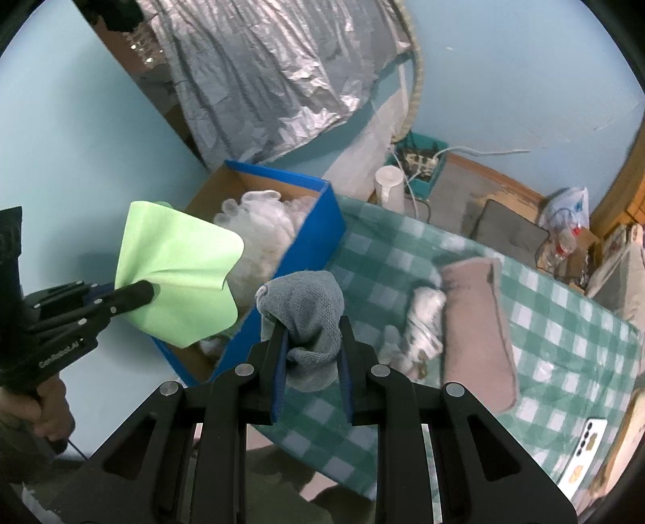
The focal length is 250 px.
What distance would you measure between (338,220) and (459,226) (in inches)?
37.96

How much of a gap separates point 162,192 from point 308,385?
481 mm

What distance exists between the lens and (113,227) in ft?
1.197

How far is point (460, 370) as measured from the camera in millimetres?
227

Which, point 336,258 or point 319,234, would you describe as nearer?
point 319,234

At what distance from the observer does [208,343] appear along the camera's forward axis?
0.331 metres

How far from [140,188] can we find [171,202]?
0.083 metres

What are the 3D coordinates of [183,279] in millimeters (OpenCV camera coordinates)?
(-95, 14, 166)

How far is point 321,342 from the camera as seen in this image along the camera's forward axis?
10.3 cm

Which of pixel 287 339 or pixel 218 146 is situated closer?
pixel 287 339

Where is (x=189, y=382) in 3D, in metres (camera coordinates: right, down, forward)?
(-0.145, 0.144, 0.243)

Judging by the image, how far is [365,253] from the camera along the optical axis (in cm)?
36.6

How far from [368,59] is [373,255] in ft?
2.291

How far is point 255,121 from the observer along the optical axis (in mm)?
474

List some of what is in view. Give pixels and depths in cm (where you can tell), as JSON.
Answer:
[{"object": "crumpled white rag", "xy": [419, 323], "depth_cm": 26.1}, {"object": "silver foil sheet", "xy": [275, 81], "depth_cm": 43.8}, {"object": "box", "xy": [318, 225], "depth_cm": 31.3}, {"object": "plastic bag", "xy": [564, 210]}, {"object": "white jug", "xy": [389, 186], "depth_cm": 95.4}, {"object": "power strip", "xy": [419, 165], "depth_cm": 113.5}]

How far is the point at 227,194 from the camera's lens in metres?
0.438

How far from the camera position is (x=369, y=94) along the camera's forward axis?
0.571 metres

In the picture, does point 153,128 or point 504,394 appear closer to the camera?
point 504,394
